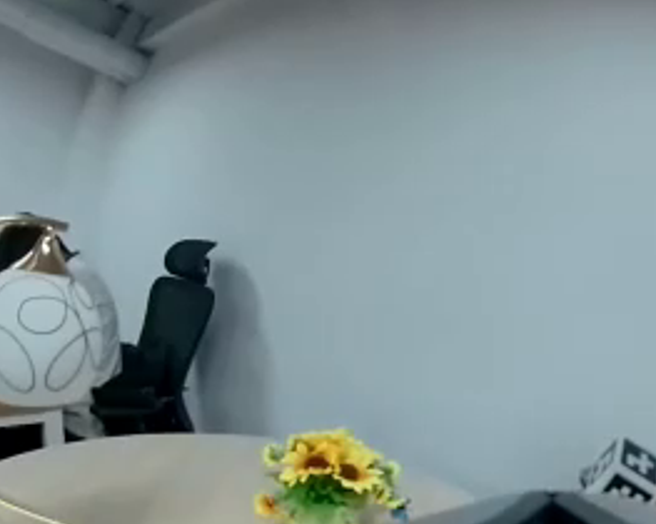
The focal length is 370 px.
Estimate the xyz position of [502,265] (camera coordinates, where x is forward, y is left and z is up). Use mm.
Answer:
(929, -449, -3)

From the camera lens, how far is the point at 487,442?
885 millimetres

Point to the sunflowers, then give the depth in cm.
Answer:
(325, 480), 49.8 cm

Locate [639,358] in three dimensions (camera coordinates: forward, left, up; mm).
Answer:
(644, -701, -221)

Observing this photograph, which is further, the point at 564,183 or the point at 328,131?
the point at 328,131

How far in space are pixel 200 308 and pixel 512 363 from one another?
1.193m

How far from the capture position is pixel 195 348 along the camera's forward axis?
152.8 centimetres

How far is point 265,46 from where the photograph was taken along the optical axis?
194.3cm

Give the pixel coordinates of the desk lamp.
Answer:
(36,335)

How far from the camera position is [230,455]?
2.666 feet

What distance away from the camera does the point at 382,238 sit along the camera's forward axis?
1223mm

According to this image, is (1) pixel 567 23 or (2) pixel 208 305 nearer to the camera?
(1) pixel 567 23

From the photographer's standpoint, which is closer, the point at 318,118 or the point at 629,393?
the point at 629,393

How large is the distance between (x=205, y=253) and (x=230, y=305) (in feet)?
0.777

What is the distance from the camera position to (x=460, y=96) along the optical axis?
1107 mm

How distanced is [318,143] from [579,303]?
1125 mm

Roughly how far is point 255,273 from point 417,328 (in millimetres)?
790

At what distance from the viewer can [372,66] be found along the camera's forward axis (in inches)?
54.92

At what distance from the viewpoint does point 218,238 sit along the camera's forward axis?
186.8 centimetres
